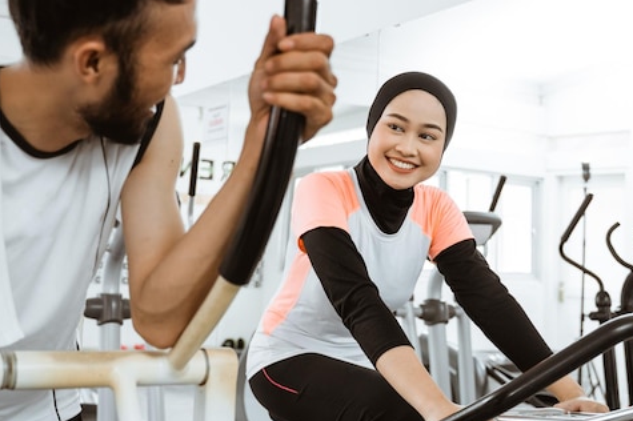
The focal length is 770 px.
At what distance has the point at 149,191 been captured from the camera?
3.59 feet

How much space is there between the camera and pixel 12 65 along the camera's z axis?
3.35ft

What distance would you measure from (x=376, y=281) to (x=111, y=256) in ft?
6.05

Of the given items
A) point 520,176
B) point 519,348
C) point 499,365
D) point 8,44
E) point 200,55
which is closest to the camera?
point 519,348

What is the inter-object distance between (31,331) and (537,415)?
0.72 metres

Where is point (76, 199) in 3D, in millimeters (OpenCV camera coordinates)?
(-328, -15, 1061)

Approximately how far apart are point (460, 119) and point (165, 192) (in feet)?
7.98

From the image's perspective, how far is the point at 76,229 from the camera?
1.07 m

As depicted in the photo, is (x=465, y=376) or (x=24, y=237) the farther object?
(x=465, y=376)

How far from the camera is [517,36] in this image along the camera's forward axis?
3.42 m

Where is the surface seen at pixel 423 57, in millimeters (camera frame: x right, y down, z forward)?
(477, -682, 3409)

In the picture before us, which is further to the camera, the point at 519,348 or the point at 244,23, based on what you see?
the point at 244,23

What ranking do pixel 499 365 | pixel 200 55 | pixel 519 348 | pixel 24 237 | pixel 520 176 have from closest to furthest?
pixel 24 237
pixel 519 348
pixel 520 176
pixel 499 365
pixel 200 55

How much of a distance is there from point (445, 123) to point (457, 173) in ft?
4.79

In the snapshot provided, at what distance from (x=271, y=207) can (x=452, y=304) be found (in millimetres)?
2944

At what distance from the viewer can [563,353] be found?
3.61 ft

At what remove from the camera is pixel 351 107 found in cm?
384

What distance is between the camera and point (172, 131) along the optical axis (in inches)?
44.9

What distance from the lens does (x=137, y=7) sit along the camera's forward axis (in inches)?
33.8

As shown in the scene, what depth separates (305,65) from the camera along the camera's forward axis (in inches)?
28.6

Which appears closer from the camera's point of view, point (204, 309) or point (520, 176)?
point (204, 309)

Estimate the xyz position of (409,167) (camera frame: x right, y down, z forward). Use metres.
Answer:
(0.24, -0.11, 1.92)

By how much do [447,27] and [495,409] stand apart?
2.48m
